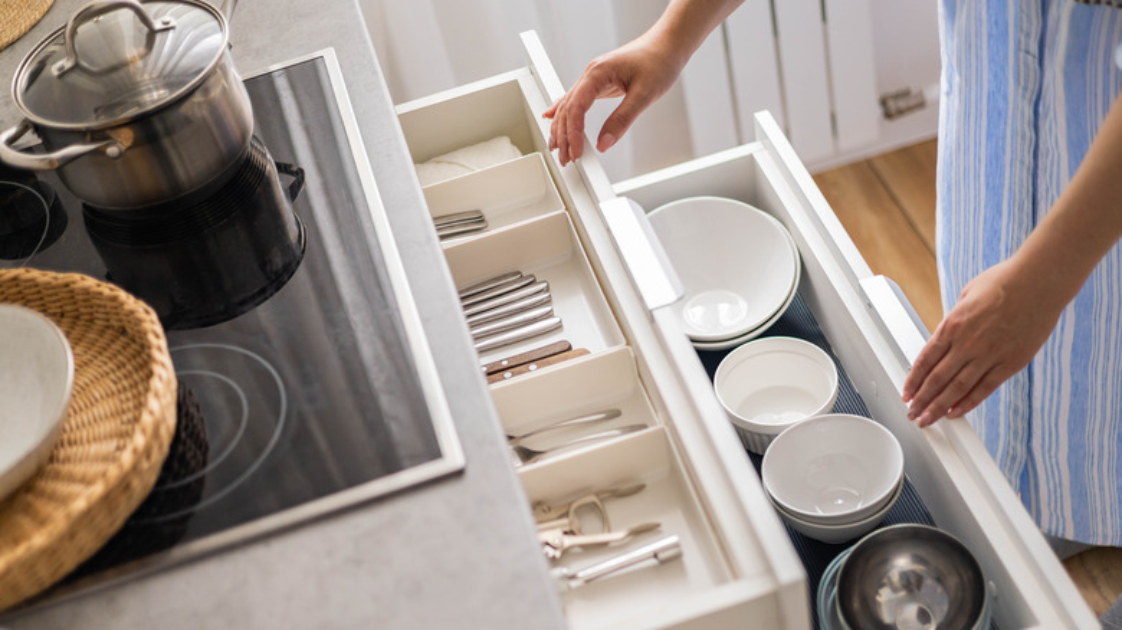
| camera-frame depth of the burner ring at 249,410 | 1.6m |
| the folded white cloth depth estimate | 2.2m |
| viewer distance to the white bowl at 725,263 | 2.3m |
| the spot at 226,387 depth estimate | 1.6m |
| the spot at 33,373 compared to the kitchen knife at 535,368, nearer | the spot at 33,373 |
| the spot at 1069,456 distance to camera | 2.2m |
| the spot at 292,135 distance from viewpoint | 1.9m |
